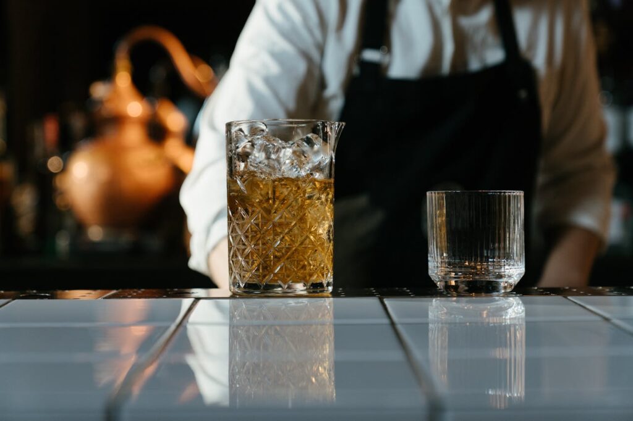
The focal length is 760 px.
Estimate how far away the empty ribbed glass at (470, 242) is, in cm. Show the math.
Opposite edges: (476, 190), (476, 293)
Real span: about 9.3 cm
Span in the image = 293 - 190 = 103 px
Distance from the camera = focal length * real span / span in the image = 760 * 9.3 / 103 = 68.6 cm
